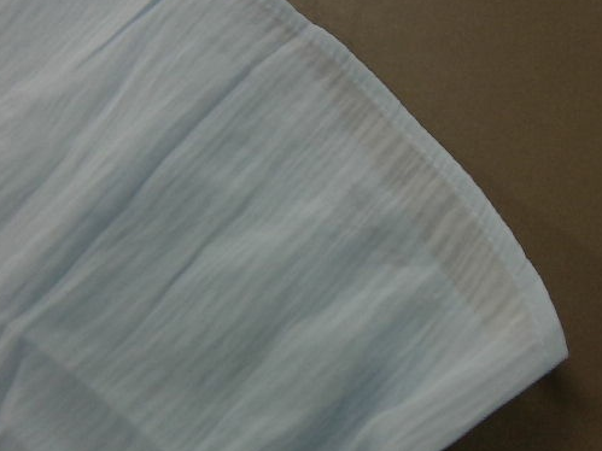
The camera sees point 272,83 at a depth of 20.8 cm.
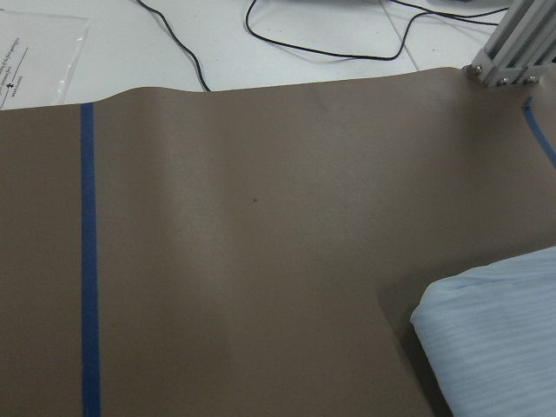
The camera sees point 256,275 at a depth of 28.0 cm.
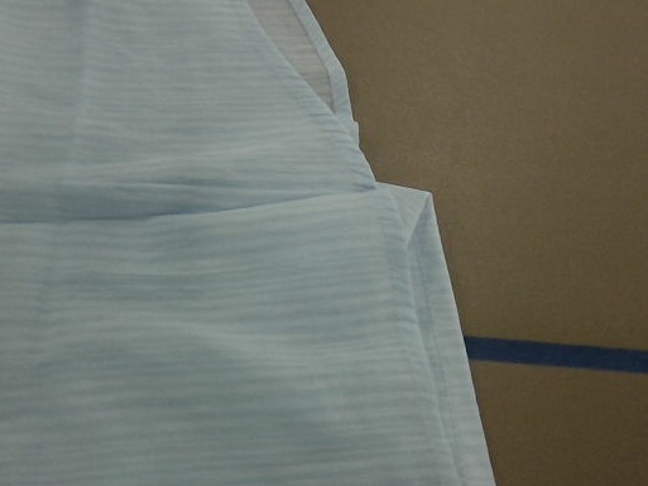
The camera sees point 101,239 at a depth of 24.3 cm.
